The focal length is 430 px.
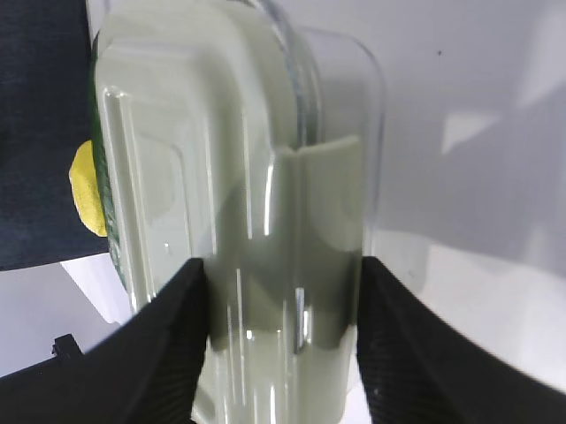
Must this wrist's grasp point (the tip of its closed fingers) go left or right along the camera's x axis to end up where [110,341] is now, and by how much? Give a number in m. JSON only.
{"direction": "left", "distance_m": 0.030}

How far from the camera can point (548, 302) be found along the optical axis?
115 millimetres

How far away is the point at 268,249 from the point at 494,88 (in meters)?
0.070

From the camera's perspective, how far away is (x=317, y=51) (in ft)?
0.493

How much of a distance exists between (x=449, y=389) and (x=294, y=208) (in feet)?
0.145

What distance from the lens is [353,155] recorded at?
0.310ft

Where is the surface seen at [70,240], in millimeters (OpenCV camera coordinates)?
(-186, 39, 378)

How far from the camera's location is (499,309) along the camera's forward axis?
0.415 feet

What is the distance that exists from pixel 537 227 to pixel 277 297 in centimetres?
6.8

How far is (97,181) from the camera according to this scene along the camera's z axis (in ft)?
0.868

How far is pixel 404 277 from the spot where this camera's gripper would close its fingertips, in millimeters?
50

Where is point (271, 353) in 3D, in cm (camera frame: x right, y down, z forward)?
(-0.3, 4.0, 10.9)

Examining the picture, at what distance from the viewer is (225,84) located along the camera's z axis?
0.093 meters

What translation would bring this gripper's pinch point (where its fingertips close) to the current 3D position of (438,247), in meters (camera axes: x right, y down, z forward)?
(0.049, -0.009, 0.014)

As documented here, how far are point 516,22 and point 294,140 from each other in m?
0.061

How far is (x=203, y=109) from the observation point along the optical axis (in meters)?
0.095

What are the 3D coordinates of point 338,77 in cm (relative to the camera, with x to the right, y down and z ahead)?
(1.8, -4.0, 14.7)

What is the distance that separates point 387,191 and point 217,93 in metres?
0.073

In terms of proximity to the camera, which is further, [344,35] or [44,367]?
[44,367]

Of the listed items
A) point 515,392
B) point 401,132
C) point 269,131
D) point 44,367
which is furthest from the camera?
point 44,367

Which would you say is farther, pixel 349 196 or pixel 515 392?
pixel 349 196

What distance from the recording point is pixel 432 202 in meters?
0.132

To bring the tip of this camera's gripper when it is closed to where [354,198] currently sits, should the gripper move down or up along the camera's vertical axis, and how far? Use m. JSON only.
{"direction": "up", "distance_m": 0.025}

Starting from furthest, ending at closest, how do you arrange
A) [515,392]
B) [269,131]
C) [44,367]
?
[44,367] → [269,131] → [515,392]

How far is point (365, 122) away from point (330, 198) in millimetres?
58

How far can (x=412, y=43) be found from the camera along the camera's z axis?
123mm

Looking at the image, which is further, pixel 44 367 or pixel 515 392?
pixel 44 367
